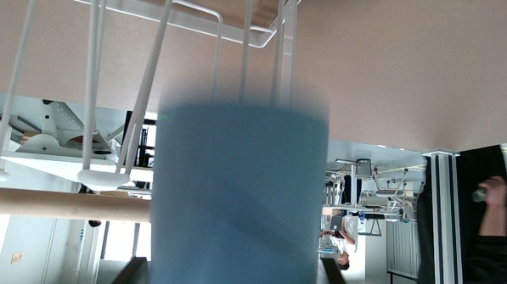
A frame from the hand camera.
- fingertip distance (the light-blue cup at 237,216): 70 mm
